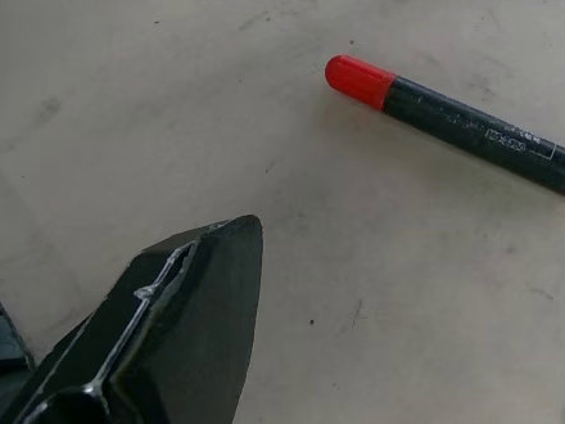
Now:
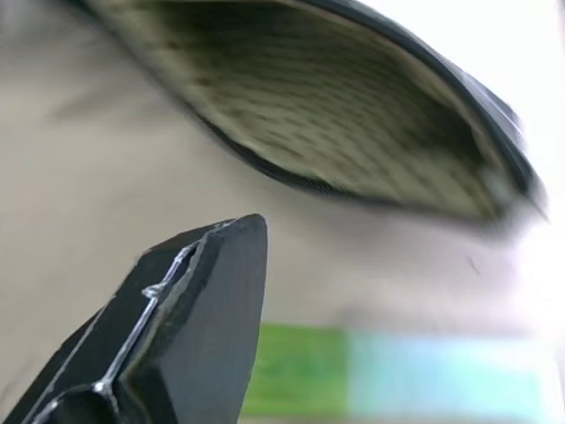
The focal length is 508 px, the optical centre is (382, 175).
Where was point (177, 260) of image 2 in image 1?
on the gripper
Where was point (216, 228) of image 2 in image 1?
on the gripper
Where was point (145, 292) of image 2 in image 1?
on the gripper
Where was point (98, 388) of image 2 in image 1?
on the gripper
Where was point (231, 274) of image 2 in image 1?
on the gripper
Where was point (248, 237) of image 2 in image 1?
on the gripper
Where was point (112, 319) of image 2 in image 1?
on the gripper
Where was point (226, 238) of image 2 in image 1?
on the gripper
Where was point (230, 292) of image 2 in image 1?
on the gripper
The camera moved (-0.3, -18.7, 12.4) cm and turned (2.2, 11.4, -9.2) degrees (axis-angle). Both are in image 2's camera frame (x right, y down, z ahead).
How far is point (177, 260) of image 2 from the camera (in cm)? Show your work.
Match in image 1: it moves with the camera, so can't triangulate
Depth ≈ 7.2 cm
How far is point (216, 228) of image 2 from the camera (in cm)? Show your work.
Match in image 1: it moves with the camera, so can't triangulate
Depth ≈ 8.4 cm
